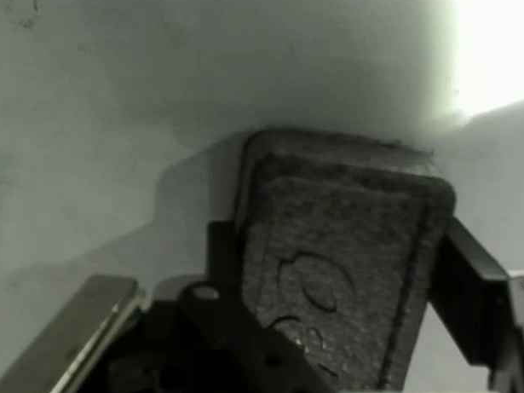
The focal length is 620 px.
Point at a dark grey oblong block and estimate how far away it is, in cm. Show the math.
Position in the image: (337, 228)
Edge pixels: (237, 239), (430, 280)
Apparent size = sqrt((430 - 237)^2 + (280 - 239)^2) = 197 px
Actual size: about 4.7 cm
Depth = focal length * actual size / apparent size = 620 * 4.7 / 197 = 14.8 cm
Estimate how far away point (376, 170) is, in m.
0.149
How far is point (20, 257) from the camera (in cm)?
19.0
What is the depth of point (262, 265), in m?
0.152
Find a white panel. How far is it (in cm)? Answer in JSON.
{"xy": [23, 141], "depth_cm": 18.0}
